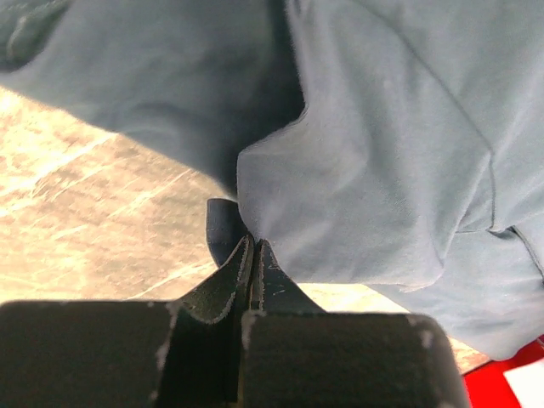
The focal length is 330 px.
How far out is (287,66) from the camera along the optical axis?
142 mm

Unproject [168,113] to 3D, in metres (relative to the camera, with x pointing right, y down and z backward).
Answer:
(-0.044, -0.040, -0.142)

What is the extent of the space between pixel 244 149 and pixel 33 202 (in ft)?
0.36

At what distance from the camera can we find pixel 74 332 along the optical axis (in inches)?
1.25

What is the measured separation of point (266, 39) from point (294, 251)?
10.9cm

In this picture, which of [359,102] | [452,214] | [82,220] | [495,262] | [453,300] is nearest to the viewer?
[359,102]

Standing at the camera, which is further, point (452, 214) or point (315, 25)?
point (452, 214)

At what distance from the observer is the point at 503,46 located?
146 mm

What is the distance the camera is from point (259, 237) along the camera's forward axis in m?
0.17

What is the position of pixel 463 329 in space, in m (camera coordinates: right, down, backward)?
(0.227, 0.145, -0.388)

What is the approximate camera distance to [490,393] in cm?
49.6

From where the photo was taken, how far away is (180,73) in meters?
0.13

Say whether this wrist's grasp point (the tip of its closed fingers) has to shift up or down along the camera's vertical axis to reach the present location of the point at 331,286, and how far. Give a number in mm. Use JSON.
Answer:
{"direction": "down", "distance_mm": 49}

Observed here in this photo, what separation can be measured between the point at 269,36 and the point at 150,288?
17.9 centimetres

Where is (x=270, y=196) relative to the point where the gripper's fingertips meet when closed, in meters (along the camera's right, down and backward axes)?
(0.006, -0.022, -0.014)

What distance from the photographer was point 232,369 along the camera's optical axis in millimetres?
59

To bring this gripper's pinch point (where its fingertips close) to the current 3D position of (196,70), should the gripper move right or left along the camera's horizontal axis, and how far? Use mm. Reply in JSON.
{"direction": "left", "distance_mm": 24}

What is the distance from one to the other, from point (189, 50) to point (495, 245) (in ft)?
0.86

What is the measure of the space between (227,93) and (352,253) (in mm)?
116

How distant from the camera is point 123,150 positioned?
15.9cm

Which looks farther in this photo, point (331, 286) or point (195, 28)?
point (331, 286)

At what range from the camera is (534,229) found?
0.857 feet

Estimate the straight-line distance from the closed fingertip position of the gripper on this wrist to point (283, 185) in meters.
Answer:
0.03

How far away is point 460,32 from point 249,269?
13.5cm

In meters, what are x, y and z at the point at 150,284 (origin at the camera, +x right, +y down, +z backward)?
(-0.083, 0.054, -0.227)

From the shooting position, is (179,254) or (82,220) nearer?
(82,220)

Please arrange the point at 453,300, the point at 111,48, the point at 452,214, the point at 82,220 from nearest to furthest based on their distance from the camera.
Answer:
the point at 111,48, the point at 82,220, the point at 452,214, the point at 453,300
